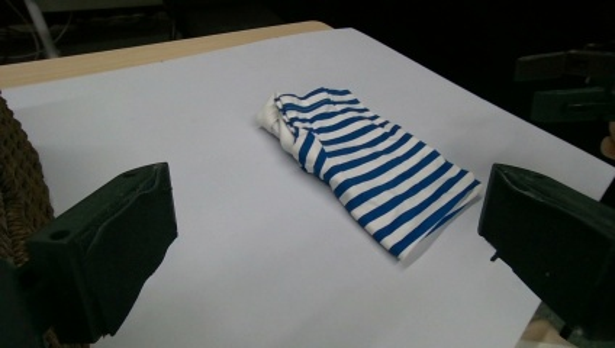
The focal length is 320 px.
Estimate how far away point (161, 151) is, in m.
0.316
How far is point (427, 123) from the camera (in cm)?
43.4
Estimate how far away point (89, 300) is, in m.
0.060
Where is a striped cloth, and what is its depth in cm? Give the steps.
Position in the image: (370, 164)
Edge pixels: (309, 92), (441, 224)
Span in pixels = sqrt((441 - 309)^2 + (224 - 92)^2) = 187 px
Physical span ≈ 20.6 cm
Depth = focal length * physical span / span in pixels = 320 * 20.6 / 187 = 35.3 cm
